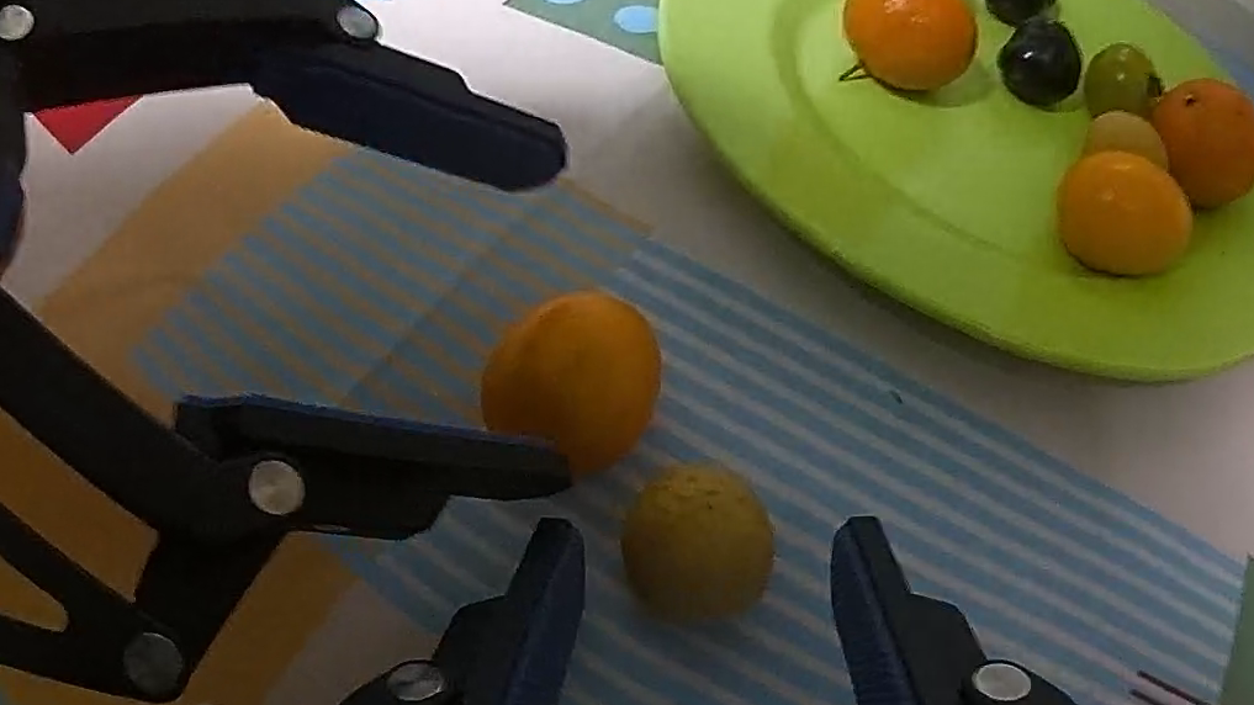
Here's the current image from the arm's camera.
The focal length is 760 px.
narrower than 1 centimeter, the yellowish fruit at pixel [699, 556]?
Answer:
no
How far into the scene is the orange at pixel [573, 377], counting from the camera? A rough figure will do.
Answer:
Somewhere near 12 centimeters.
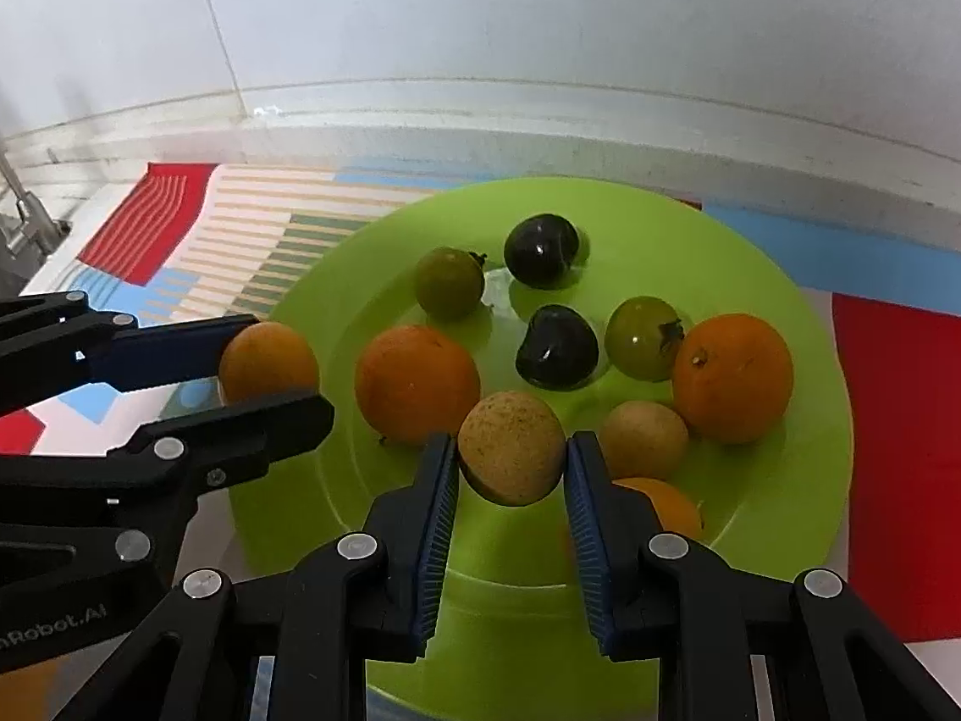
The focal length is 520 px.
narrower than 3.8 centimeters, the tan speckled fruit at pixel [512, 447]?
Answer:
yes
How far into the scene is the tan speckled fruit at pixel [512, 447], counting from the camera? A rough figure will do.
Answer:
Somewhere near 11 centimeters.
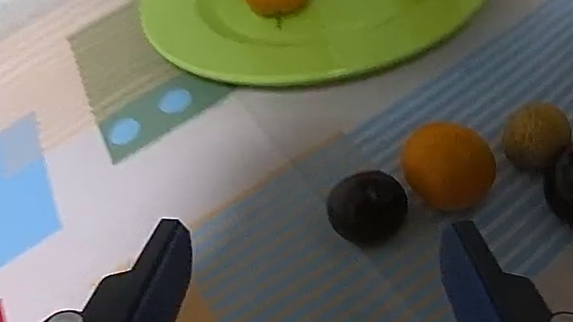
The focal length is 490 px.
How far into the scene is the green plate at pixel [177, 32], counting from the camera? A rough figure will do.
Answer:
Somewhere near 26 centimeters.
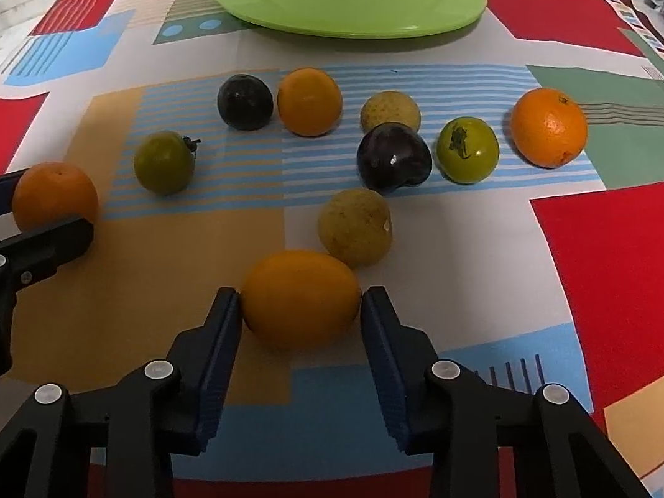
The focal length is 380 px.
How far into the scene is the smooth orange at pixel [300, 299], counting from the camera? A rough figure will do.
Answer:
Somewhere near 10 centimeters.
